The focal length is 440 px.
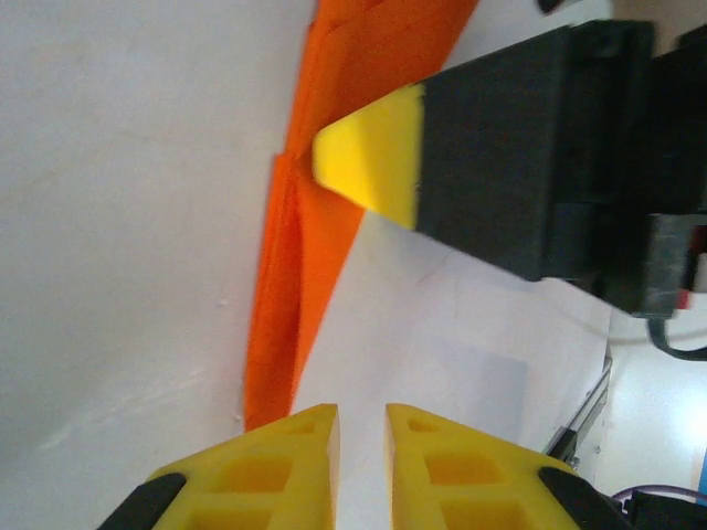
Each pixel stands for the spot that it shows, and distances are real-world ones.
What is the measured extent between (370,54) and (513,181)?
0.08 m

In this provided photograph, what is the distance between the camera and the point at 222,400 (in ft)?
0.41

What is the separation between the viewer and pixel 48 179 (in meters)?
0.08

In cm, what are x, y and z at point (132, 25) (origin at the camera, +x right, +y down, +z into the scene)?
(-4.7, -5.1, 9.1)

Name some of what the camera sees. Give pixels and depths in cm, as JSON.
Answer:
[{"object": "paper plane", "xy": [304, 254], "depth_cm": 13.5}]

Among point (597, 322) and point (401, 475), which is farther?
point (597, 322)

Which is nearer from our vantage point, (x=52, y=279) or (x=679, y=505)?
(x=52, y=279)

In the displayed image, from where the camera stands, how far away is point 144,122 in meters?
0.10

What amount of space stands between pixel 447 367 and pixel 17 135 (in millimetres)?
203

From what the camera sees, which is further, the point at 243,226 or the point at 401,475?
the point at 243,226

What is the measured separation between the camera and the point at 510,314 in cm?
29.1

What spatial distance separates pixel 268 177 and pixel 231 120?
1.9 centimetres

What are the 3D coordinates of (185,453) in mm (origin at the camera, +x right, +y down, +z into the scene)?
(-46, 51, 117)

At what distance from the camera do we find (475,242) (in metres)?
0.11

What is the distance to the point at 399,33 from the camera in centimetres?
15.7

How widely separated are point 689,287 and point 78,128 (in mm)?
134

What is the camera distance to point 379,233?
0.17 metres

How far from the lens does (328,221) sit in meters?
0.14
